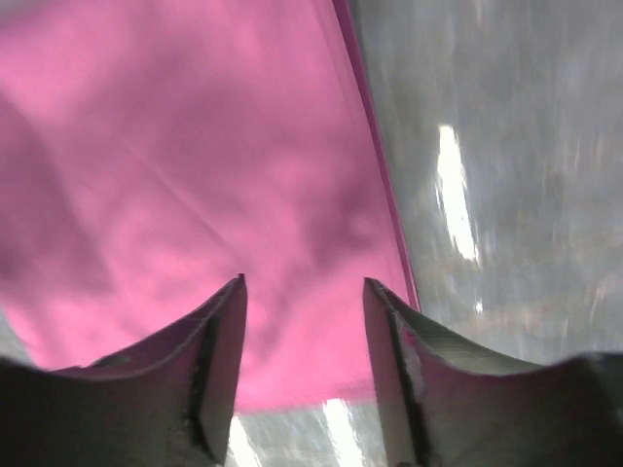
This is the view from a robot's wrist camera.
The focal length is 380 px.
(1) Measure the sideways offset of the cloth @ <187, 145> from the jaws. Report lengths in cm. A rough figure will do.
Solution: 6cm left
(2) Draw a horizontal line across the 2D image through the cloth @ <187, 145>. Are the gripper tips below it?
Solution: yes
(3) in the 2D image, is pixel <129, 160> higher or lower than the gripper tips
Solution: higher
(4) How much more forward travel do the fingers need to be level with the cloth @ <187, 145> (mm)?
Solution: about 71mm
